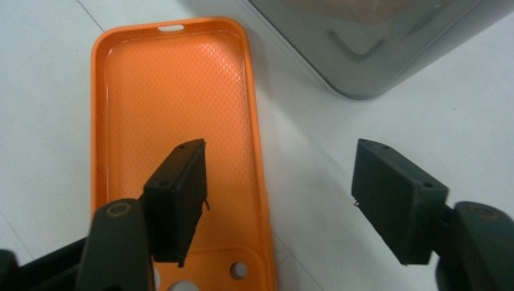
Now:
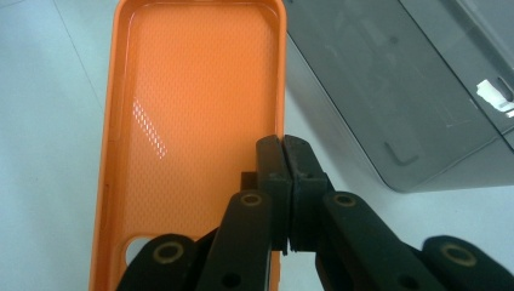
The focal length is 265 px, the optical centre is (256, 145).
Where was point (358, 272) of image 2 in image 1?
on the gripper
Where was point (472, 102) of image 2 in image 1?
out of view
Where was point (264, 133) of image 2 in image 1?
moved
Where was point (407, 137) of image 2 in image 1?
[363, 15]
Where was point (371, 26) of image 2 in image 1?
out of view
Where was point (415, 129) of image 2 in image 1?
out of view
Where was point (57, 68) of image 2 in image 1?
out of view
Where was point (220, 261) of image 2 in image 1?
on the gripper
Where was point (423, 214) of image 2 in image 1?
[404, 123]
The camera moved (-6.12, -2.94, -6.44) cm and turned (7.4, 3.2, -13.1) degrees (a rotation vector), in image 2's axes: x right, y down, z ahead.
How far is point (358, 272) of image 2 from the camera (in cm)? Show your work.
Match in image 1: it moves with the camera, so can't triangulate
Depth by eye ≈ 5.0 cm
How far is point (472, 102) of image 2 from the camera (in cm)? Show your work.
Match in image 1: out of view, so can't triangulate
Depth by eye ≈ 22.1 cm
